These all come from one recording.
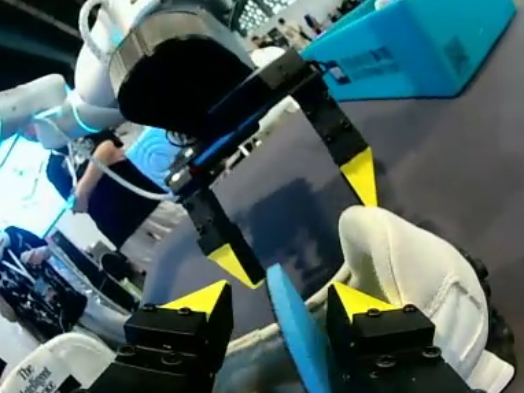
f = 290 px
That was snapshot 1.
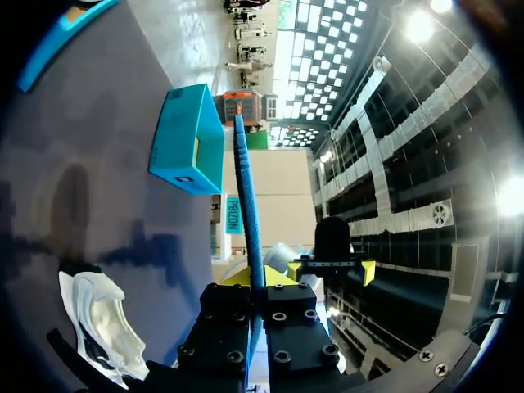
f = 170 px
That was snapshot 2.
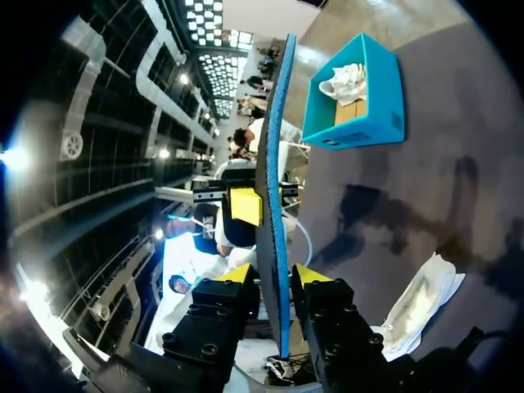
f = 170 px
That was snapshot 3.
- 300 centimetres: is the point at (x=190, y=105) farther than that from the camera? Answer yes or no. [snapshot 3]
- Yes
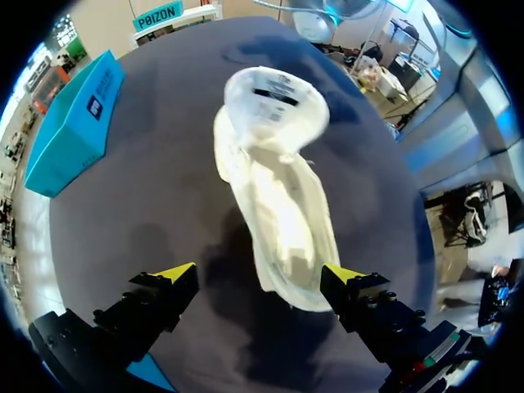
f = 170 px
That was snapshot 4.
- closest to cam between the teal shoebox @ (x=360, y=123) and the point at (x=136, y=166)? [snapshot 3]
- The teal shoebox @ (x=360, y=123)
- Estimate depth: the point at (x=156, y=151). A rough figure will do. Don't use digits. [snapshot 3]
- Five hundred twenty-five centimetres
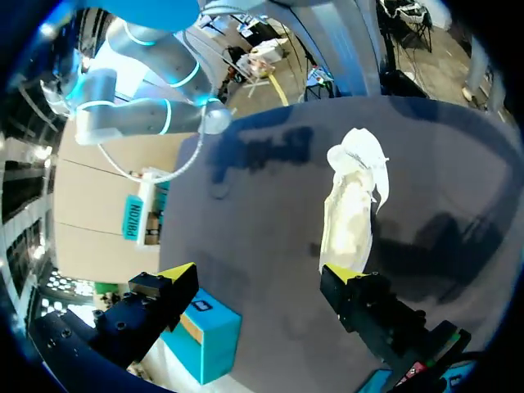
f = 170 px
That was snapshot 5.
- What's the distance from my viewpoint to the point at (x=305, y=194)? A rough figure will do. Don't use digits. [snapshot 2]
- Two hundred sixty centimetres
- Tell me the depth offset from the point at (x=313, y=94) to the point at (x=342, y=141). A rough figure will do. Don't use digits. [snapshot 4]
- Eighteen centimetres
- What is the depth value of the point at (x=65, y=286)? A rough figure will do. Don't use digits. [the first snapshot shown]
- One hundred thirty-nine centimetres
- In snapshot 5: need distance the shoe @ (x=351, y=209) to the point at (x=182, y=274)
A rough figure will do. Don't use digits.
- Twenty-three centimetres
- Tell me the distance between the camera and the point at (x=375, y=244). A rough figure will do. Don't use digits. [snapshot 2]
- Five hundred thirty-three centimetres
